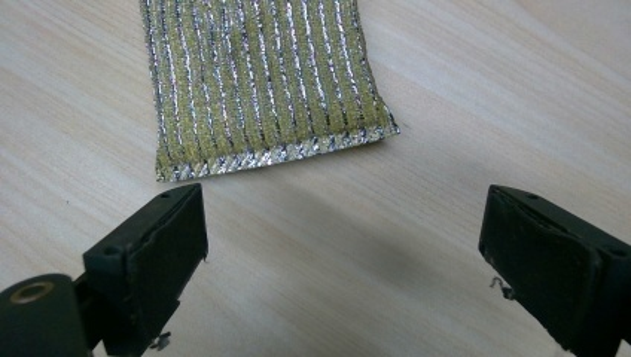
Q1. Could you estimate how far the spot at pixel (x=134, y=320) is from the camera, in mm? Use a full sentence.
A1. The distance between the lens and the spot at pixel (x=134, y=320) is 62 mm.

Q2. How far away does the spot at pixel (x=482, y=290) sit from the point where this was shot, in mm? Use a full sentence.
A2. The z-distance from the camera to the spot at pixel (x=482, y=290) is 131 mm.

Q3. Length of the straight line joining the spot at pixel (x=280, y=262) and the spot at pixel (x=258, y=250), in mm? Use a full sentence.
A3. The actual distance between the spot at pixel (x=280, y=262) and the spot at pixel (x=258, y=250) is close to 11 mm.

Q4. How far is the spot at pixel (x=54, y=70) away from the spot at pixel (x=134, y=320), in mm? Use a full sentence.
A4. The segment joining the spot at pixel (x=54, y=70) and the spot at pixel (x=134, y=320) has a length of 139 mm.

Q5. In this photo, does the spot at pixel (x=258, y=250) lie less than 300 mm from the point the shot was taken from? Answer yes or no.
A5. Yes

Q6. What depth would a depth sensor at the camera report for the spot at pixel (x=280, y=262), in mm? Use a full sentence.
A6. From the look of it, the spot at pixel (x=280, y=262) is 134 mm from the camera.

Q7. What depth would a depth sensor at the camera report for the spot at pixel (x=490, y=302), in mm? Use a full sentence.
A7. From the look of it, the spot at pixel (x=490, y=302) is 130 mm from the camera.

